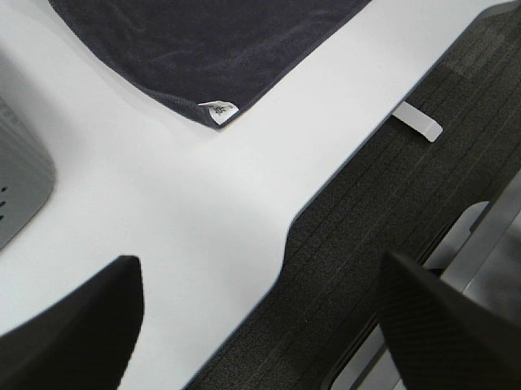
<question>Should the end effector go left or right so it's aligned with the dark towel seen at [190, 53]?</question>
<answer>left</answer>
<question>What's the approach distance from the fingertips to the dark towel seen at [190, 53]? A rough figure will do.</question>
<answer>34 cm</answer>
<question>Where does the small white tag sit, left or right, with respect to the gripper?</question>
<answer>left</answer>
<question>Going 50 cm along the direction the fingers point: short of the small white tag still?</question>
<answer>no</answer>
